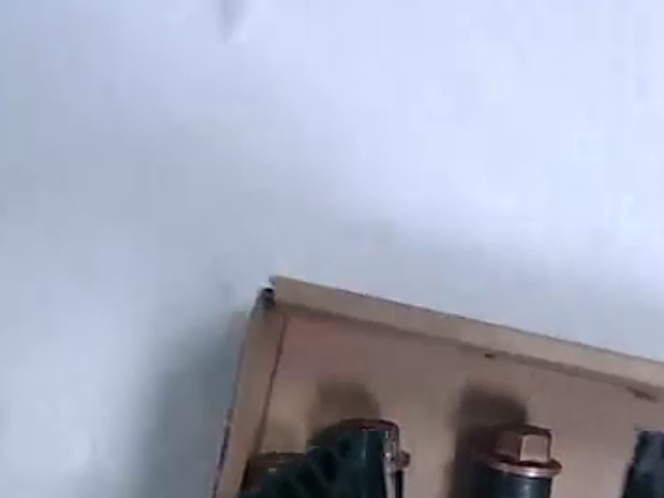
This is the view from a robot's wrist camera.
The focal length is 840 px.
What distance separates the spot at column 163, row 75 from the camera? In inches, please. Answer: Roughly 8.6 in
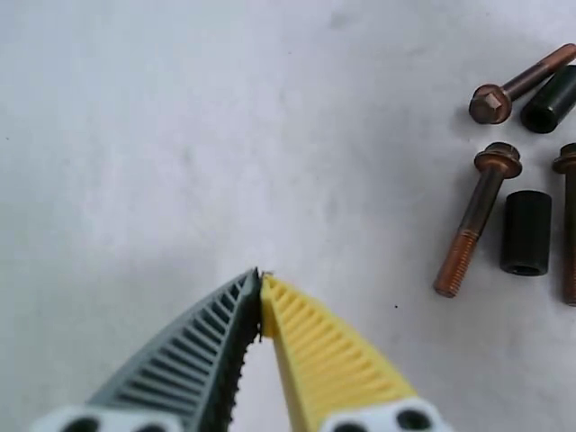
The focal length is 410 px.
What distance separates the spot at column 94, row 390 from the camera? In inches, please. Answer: Roughly 6.4 in
